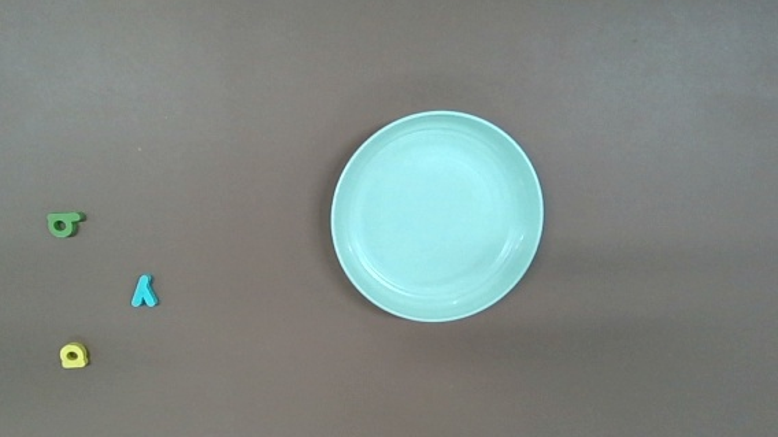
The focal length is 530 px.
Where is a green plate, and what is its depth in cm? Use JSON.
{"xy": [438, 207], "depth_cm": 51.5}
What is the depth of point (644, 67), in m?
0.490
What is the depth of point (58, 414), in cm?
57.1
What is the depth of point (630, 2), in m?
0.477
